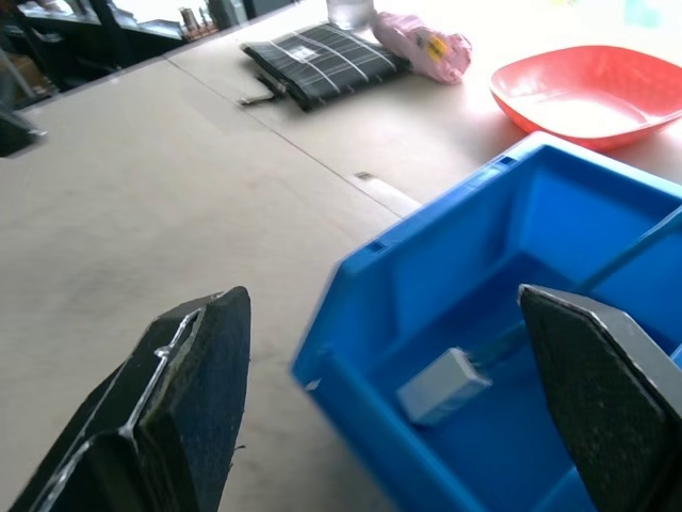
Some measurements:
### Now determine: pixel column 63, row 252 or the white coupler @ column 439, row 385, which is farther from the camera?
pixel column 63, row 252

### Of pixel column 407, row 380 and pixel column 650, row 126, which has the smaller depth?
pixel column 407, row 380

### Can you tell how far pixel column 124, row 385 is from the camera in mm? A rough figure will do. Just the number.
60

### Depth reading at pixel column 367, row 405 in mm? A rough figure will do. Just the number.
157

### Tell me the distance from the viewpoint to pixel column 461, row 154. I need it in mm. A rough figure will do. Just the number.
377

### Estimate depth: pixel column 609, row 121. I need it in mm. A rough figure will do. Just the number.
391

